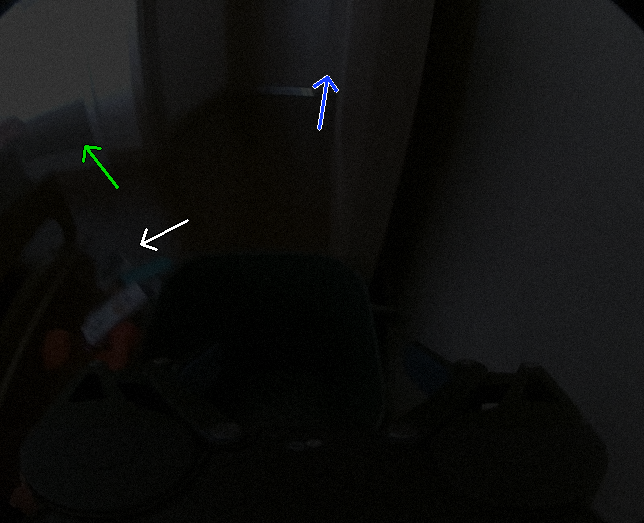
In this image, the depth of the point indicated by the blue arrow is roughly one hundred seventy centimetres.
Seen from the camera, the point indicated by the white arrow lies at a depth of sixty-eight centimetres.
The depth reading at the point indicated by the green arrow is ninety-eight centimetres.
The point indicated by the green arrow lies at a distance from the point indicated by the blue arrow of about one hundred fifty-four centimetres.
